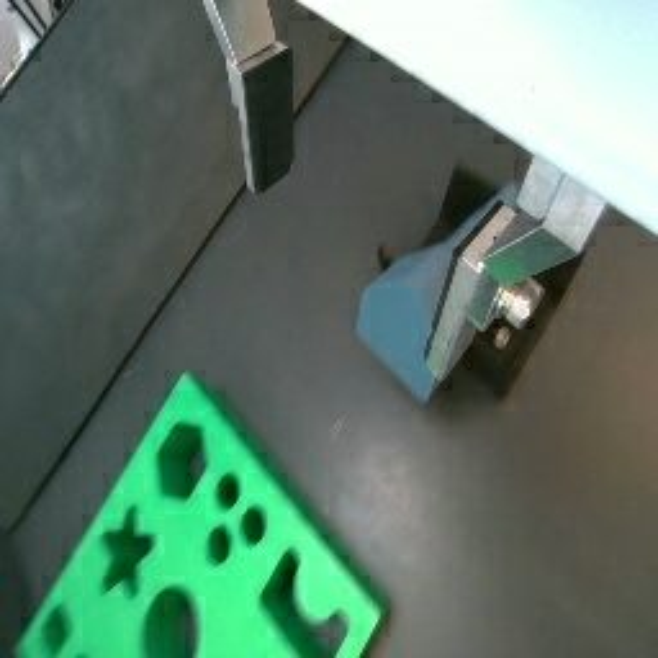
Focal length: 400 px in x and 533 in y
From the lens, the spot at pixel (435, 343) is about 13.3 centimetres away.
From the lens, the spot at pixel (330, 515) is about 35.1 centimetres away.
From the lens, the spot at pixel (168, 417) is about 36.8 centimetres away.
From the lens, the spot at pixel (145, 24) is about 41.2 centimetres away.
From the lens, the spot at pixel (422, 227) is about 39.6 centimetres away.
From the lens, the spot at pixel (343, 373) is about 38.1 centimetres away.
